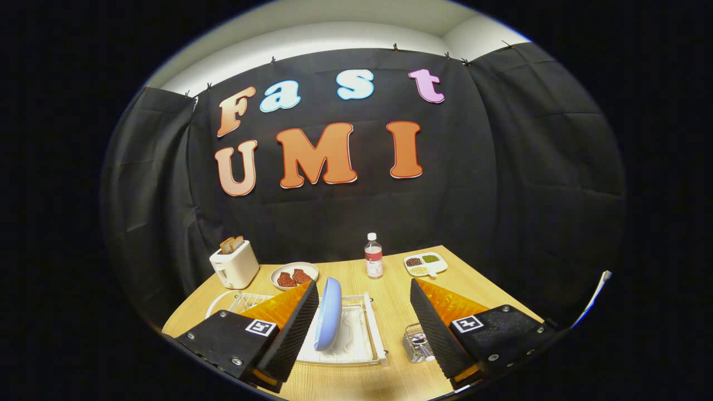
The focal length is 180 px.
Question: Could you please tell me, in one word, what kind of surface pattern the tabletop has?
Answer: Woodgrain

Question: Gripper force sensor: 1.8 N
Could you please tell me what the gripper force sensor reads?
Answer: The gripper force sensor reads 1.8 N.

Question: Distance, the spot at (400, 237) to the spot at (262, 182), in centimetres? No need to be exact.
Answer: 69 centimeters.

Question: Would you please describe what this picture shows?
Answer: A fisheye view shows a two-fingered gripper over a wooden table with a toaster, a plate of food, a bottle, a divided dish and a blue dish in a rack, in front of a black curtain with colourful letters.

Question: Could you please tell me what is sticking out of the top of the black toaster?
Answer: Slices of bread are sticking out of the top, but the toaster is white rather than black.

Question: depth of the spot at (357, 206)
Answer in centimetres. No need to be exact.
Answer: 77 centimeters.

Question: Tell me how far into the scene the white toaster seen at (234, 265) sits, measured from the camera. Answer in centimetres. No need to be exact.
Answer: 48 centimeters.

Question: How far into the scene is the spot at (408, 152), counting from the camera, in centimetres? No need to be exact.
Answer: 74 centimeters.

